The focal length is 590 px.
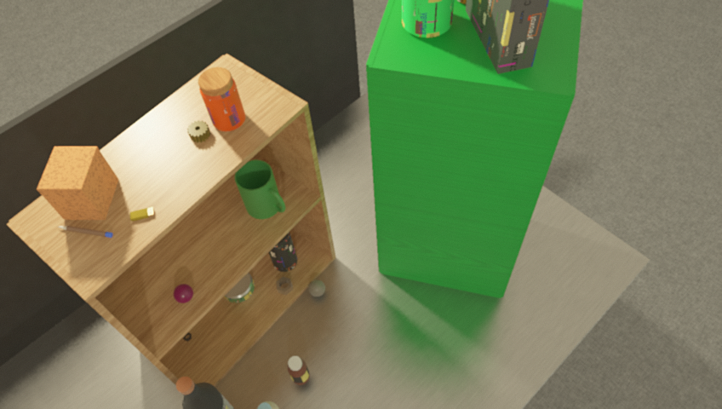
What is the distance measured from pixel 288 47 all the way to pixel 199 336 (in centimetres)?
86.2

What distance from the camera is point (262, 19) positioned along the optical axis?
1619 millimetres

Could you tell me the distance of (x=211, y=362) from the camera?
144.4 cm

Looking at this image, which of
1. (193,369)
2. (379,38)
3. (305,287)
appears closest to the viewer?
(379,38)

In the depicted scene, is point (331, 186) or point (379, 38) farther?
point (331, 186)

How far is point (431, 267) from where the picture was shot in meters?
1.468

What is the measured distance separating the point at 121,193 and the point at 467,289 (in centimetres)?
88.0

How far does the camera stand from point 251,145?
41.23 inches

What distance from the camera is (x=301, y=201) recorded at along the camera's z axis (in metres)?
1.333

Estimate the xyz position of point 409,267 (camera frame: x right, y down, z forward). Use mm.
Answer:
(121, 158, 1494)

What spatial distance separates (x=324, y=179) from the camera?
1.743m

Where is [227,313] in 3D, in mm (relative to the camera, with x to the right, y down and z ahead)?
(-340, 277, 1513)

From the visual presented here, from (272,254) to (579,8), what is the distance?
893mm

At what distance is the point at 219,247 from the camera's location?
127.8cm

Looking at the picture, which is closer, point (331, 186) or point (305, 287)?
point (305, 287)

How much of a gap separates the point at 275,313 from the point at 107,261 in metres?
0.629

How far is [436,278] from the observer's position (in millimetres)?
1507

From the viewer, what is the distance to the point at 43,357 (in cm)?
148.7

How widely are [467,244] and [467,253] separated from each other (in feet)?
0.141

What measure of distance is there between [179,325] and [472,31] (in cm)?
78.6

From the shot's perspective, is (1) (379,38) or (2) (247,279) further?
(2) (247,279)

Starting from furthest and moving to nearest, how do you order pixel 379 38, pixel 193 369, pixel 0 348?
pixel 0 348 → pixel 193 369 → pixel 379 38

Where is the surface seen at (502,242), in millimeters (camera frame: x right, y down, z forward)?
(308, 82, 1287)
